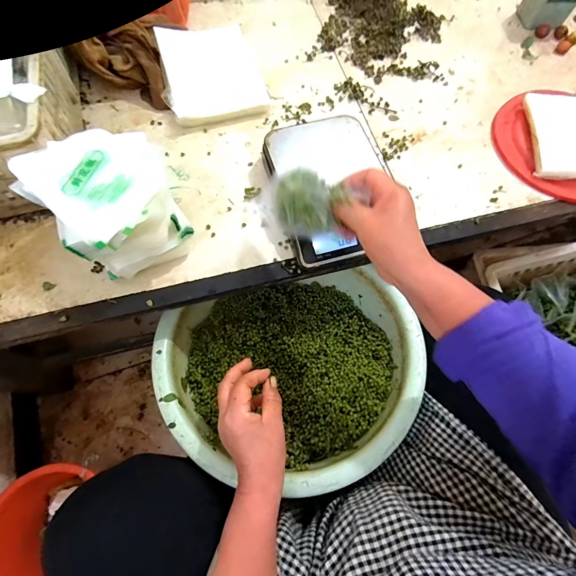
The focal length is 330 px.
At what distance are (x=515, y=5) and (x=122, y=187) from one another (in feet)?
2.936

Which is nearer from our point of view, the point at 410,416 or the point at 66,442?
the point at 410,416

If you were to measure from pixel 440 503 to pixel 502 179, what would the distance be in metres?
0.467

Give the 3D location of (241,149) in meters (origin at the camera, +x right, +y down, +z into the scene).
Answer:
(-0.076, -0.224, 0.537)

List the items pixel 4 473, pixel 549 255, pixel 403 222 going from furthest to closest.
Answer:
pixel 4 473, pixel 549 255, pixel 403 222

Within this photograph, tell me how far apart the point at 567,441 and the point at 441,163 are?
1.392 feet

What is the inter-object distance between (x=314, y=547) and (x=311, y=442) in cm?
11.2

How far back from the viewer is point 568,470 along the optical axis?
263mm

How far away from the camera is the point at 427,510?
37.3cm

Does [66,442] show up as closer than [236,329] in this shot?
No

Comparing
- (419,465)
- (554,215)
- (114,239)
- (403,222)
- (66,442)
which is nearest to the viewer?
(403,222)

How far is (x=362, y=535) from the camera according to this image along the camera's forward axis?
346 mm

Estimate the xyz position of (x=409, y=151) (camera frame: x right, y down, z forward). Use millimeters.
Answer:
(198, -222, 542)

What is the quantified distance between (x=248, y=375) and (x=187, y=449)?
0.418 ft

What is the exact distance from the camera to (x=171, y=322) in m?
0.503

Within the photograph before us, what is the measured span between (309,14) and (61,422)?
106.7 cm

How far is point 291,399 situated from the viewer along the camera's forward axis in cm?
49.6

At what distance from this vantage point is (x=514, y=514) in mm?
366

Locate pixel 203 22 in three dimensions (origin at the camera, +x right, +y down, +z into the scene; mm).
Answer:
(-167, -525, 657)

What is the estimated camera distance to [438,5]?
696 mm

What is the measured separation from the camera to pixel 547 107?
1.839 feet

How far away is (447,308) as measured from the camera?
0.981 ft

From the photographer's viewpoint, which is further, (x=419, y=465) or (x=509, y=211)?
(x=509, y=211)
